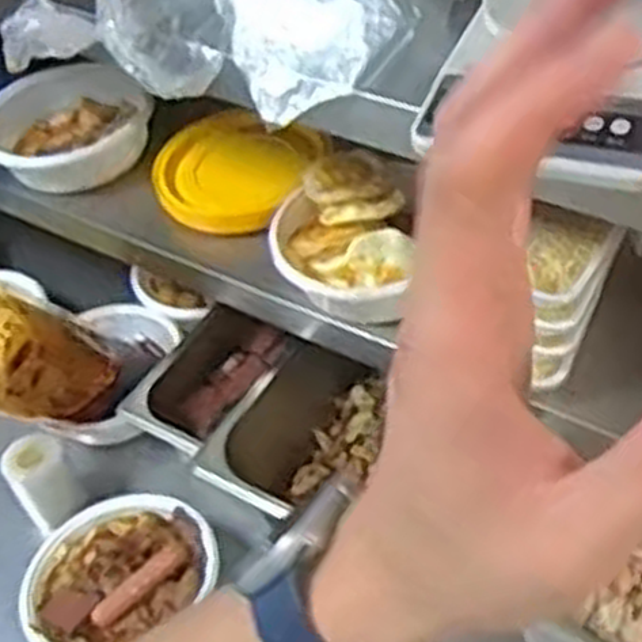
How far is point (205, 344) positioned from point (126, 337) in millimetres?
148

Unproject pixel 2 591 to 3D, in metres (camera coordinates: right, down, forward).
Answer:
(-0.317, 0.271, 1.128)

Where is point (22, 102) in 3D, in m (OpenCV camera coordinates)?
(-0.316, -0.235, 1.171)

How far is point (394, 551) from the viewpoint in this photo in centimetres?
27.0

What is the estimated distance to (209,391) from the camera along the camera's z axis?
3.824 ft

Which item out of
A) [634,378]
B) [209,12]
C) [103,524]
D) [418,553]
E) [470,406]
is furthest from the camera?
[103,524]

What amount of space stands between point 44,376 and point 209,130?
29.6 centimetres

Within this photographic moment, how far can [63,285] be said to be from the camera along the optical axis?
4.850ft

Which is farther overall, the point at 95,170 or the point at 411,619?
the point at 95,170

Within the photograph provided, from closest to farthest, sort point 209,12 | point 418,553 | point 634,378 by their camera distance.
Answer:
1. point 418,553
2. point 209,12
3. point 634,378

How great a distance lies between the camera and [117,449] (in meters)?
1.195

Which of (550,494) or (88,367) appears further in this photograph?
(88,367)

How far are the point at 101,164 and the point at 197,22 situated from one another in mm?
350

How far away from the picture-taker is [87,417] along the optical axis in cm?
113.9

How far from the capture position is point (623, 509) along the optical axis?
22.0 centimetres

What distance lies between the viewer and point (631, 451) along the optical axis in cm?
22.1

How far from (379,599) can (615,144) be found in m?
0.385

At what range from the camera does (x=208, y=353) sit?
1159 millimetres

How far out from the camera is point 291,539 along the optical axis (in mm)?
300

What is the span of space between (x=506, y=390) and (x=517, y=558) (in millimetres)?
38

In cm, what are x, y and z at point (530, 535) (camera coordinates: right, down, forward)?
(4.6, 4.8, 23.2)

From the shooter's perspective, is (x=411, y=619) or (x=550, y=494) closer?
(x=550, y=494)

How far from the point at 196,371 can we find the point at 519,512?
0.940 meters
